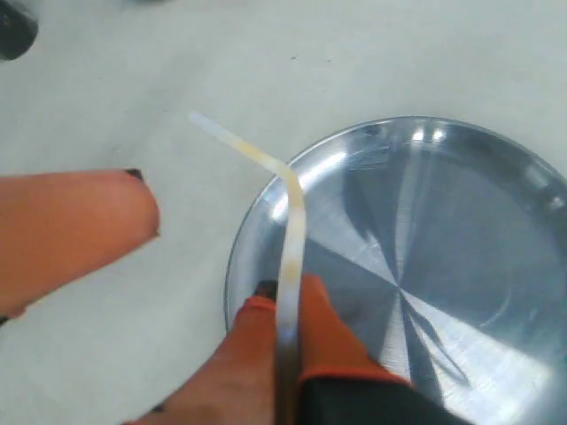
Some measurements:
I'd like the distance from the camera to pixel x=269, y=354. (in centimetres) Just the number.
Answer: 8.0
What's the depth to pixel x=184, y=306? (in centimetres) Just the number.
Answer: 36.5
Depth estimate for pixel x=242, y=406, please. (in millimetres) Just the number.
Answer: 63
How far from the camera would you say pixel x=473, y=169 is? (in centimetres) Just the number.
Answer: 32.6
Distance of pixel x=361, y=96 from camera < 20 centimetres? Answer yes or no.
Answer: No.
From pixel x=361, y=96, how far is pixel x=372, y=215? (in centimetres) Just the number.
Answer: 10.9
